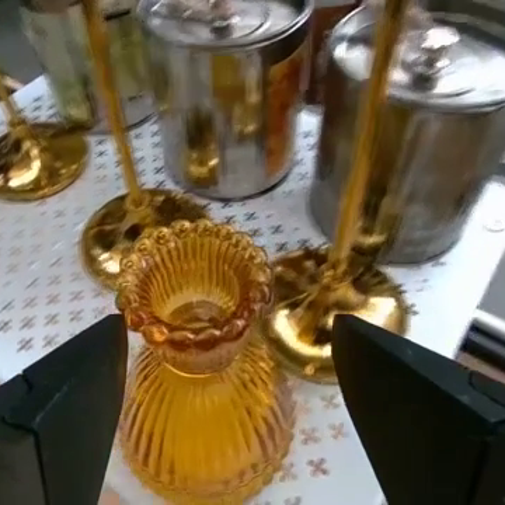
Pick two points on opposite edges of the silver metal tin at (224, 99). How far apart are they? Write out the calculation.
Physical size ~ 6.9 cm
Endpoints: (156, 99), (300, 99)
Apparent size = 300 - 156 = 144 px
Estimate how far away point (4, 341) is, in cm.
20.5
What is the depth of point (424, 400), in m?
0.071
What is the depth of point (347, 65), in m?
0.165
